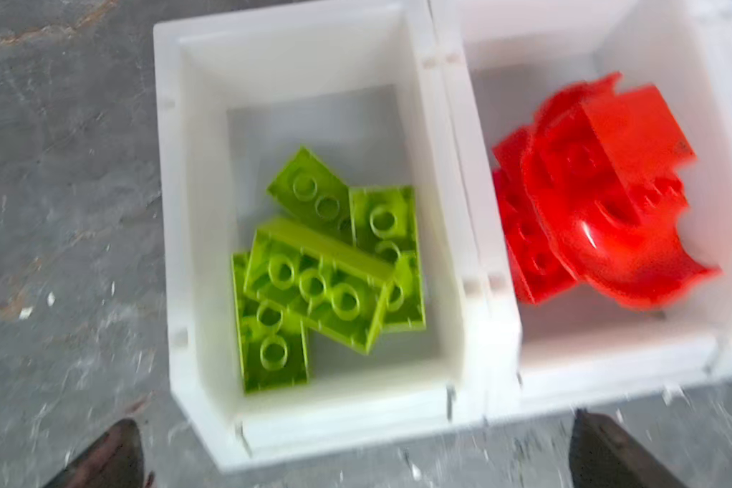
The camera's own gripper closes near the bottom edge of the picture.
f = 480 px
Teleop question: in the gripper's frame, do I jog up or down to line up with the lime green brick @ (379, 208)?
Down.

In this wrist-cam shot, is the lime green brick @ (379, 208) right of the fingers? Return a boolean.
True

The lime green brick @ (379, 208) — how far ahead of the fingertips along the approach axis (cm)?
13.8 centimeters.

